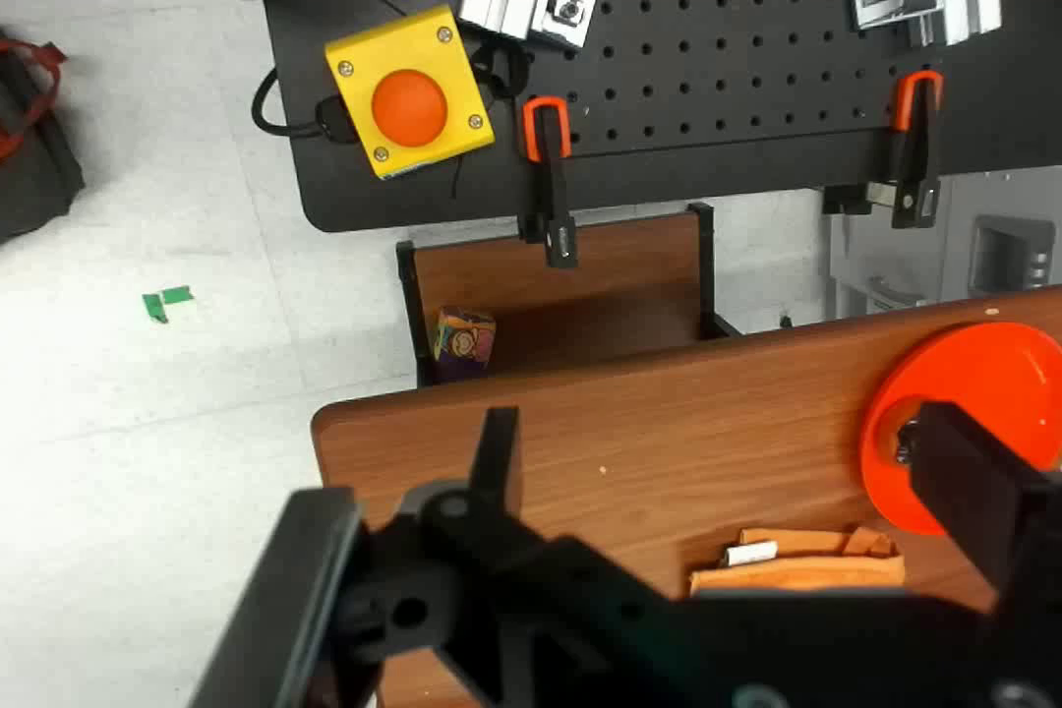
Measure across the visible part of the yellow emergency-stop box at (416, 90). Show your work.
Physical size ≈ 7.2 cm
Edge pixels: (349, 114), (472, 72)
Size in pixels = √((472 - 349)² + (114 - 72)²) = 130 px
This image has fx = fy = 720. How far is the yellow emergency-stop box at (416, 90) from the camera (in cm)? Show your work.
Distance = focal length × physical size / size in pixels = 720 × 7.2 / 130 = 39.9 cm
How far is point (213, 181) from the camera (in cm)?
108.4
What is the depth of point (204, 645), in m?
1.374
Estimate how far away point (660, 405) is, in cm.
52.1
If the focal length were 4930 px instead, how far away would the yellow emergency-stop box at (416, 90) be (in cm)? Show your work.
Distance = focal length × physical size / size in pixels = 4930 × 7.2 / 130 = 273.0 cm
